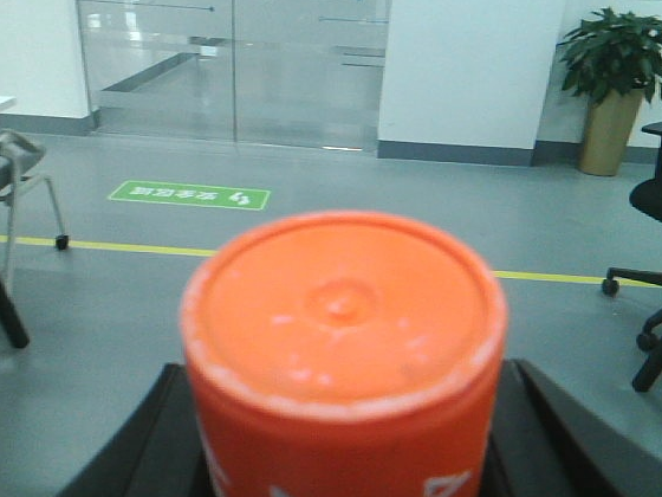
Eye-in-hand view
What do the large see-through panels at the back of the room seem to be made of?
They seem to be made of glass.
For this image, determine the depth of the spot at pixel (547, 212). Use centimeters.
299.4cm
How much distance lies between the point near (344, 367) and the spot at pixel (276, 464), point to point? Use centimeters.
1.4cm
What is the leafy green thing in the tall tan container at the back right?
A potted plant
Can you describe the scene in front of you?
A round, bright orange object fills the lower middle of my view, close to the camera and between dark shapes that look like my gripper's fingers. Behind it is an office-like room with a grey floor, a yellow line, a green floor sign and chairs at either side. At the back are white walls, glass panels and a potted plant.
